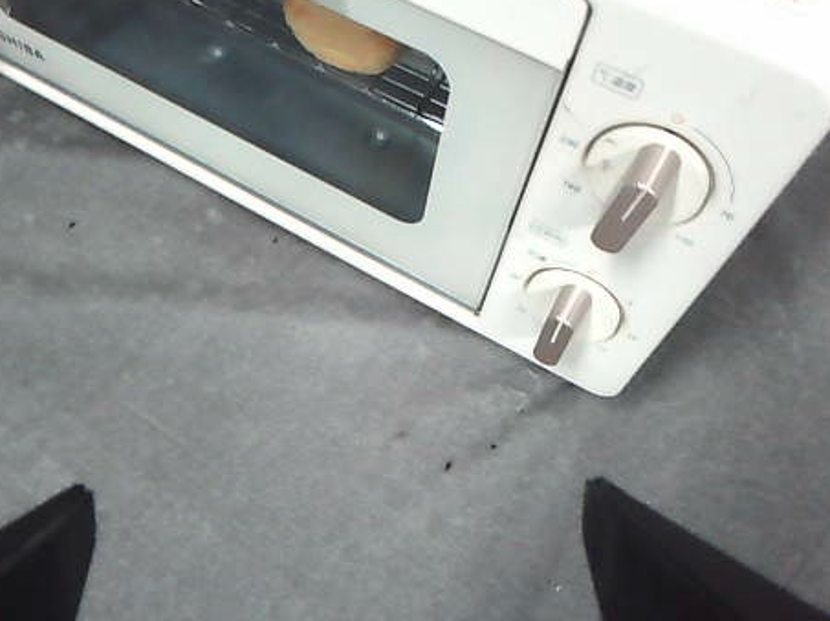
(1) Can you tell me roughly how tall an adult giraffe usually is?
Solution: An adult giraffe is usually about 4.5 to 5.5 metres tall.
(2) how far from the bread at column 339, row 37 are the gripper tips right now
Report lengths in centimetres. Format: JSON
Solution: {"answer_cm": 22.3}
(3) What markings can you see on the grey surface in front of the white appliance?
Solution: A few small dark specks
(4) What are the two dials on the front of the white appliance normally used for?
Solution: They are turned to adjust the appliance's settings, such as heat and time.
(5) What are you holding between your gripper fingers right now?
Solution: I'm not holding anything; my gripper is open and empty.
(6) What offset, measured in the gripper's frame, separates the fingertips from the knobs at column 633, row 195? Report lengths in centimetres. Format: JSON Use signs: + is right and down and forward.
Solution: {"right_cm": 7.9, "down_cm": -2.0, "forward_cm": 11.7}
